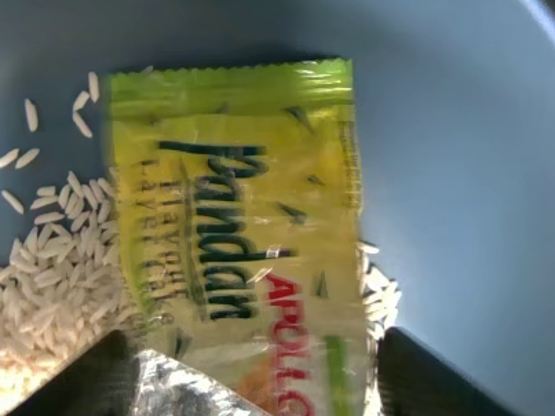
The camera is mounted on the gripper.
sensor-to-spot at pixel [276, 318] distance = 91 mm
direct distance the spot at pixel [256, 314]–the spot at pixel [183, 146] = 37 mm
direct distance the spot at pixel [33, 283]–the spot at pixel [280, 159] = 66 mm
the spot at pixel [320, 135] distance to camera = 94 mm
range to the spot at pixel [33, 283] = 103 mm
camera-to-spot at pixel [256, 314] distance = 91 mm
